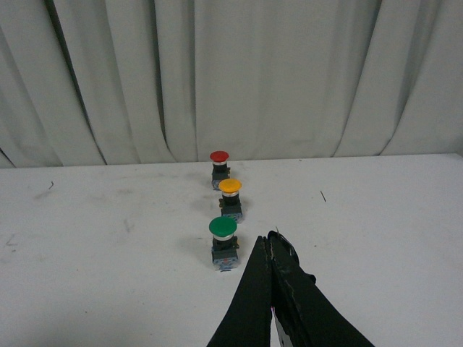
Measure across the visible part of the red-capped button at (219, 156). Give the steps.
Real size ~ 3.7 cm
Edge pixels: (210, 156), (228, 156)
Size in the image = 228 - 210 = 18 px
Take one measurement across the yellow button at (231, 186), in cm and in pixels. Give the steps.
Real size ~ 3.8 cm
Edge pixels: (218, 186), (241, 186)
Size in the image = 241 - 218 = 23 px
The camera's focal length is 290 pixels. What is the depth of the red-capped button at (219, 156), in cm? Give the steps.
Depth = focal length * real size / size in the image = 290 * 3.7 / 18 = 59.6 cm
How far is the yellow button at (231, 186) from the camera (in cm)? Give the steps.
Depth = focal length * real size / size in the image = 290 * 3.8 / 23 = 47.9 cm
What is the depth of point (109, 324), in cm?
35.6
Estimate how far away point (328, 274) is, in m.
0.41
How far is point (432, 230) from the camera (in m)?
0.48
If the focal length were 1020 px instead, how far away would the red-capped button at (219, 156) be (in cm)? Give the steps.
Depth = focal length * real size / size in the image = 1020 * 3.7 / 18 = 209.7 cm
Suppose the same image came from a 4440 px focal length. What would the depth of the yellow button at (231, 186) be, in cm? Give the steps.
Depth = focal length * real size / size in the image = 4440 * 3.8 / 23 = 733.6 cm
